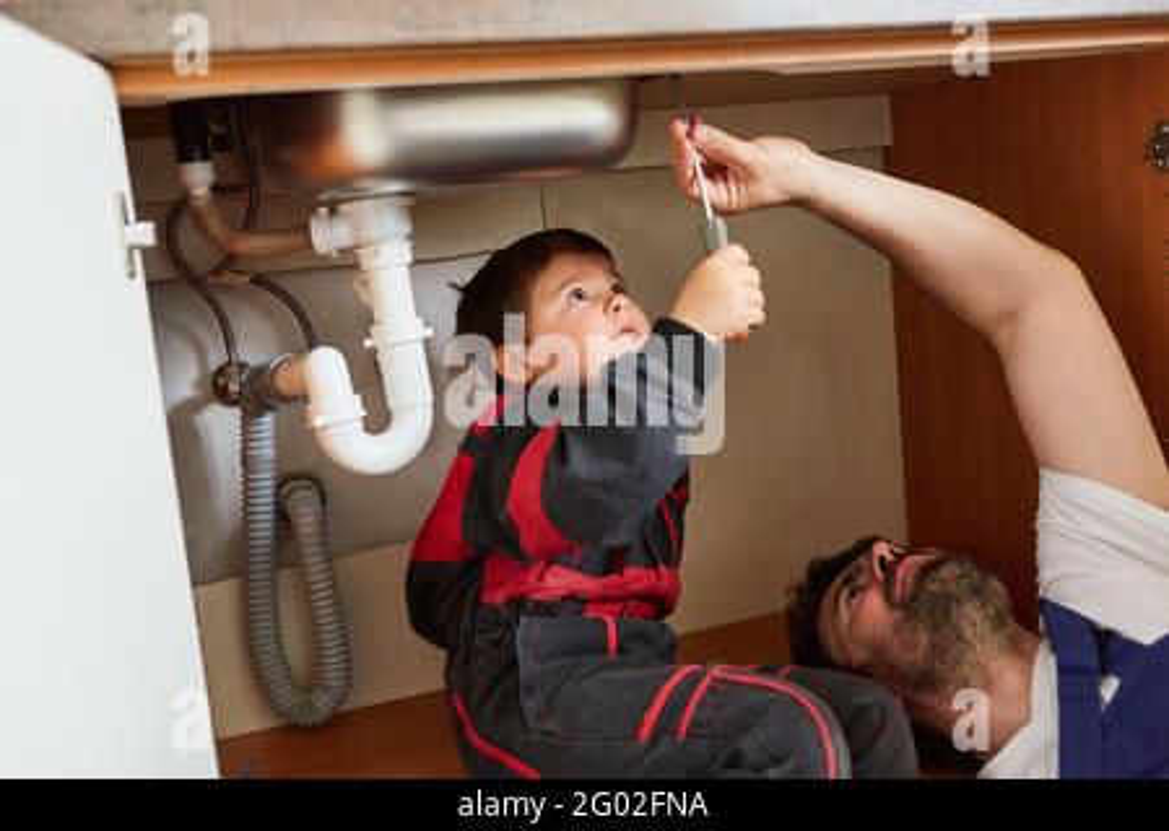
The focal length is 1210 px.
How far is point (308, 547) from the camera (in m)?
1.214
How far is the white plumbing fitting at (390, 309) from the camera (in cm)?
103.0
